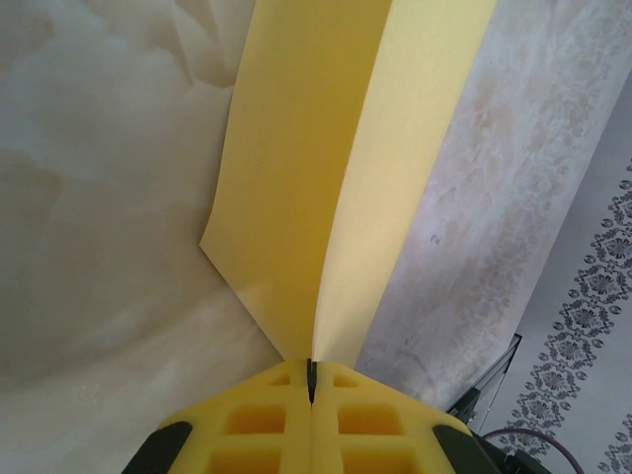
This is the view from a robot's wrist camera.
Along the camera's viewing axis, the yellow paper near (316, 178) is 7.9 centimeters out.
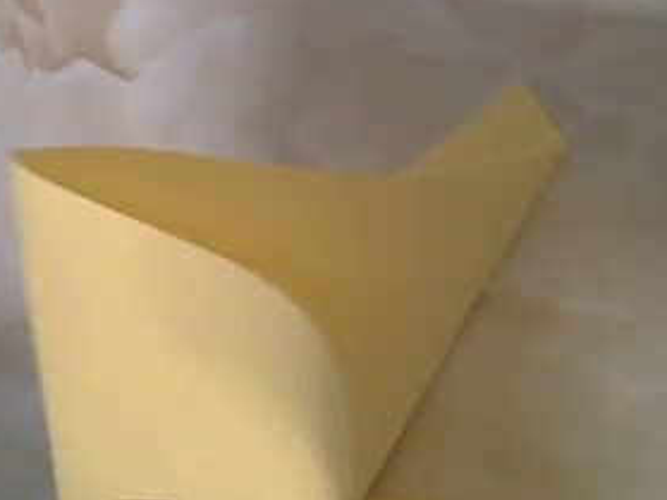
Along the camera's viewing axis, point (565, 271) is 14.2 centimeters out.
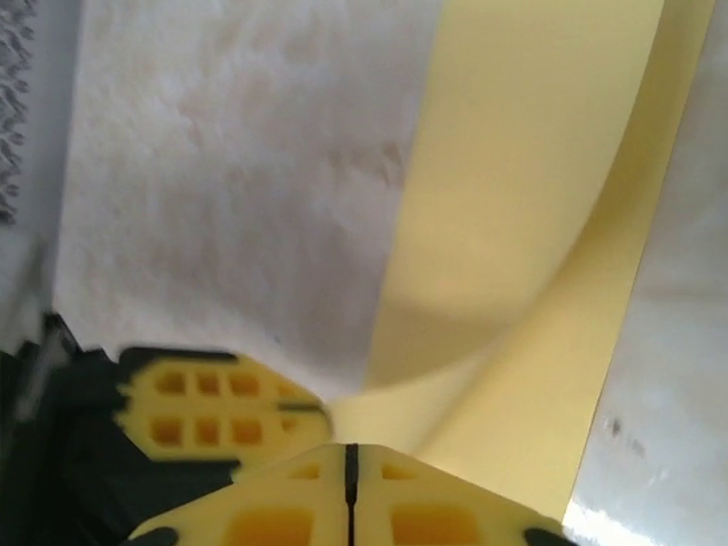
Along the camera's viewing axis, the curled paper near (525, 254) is 18.8 centimeters out.
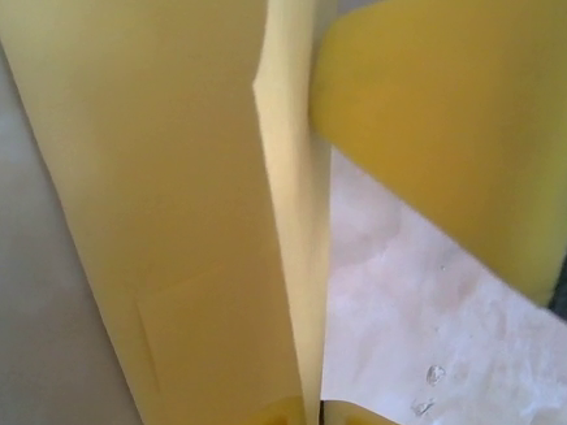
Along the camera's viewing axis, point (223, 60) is 8.3 centimeters out.
